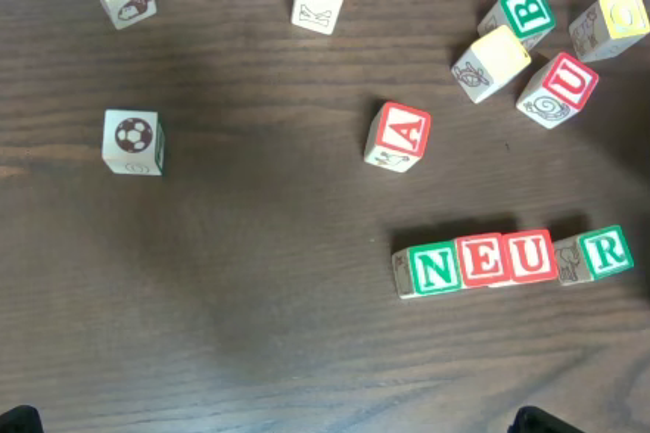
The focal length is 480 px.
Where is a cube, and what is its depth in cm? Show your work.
Location: (495, 58)
Endpoints: (475, 43), (505, 83)
Span in the image = sqrt((505 - 475)**2 + (83 - 43)**2) = 50 px
True span ~ 3.1 cm
Distance from the camera = focal length * true span / span in the image = 480 * 3.1 / 50 = 29.8 cm
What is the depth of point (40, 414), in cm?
28.2
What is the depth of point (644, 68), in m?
0.341
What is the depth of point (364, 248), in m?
0.309
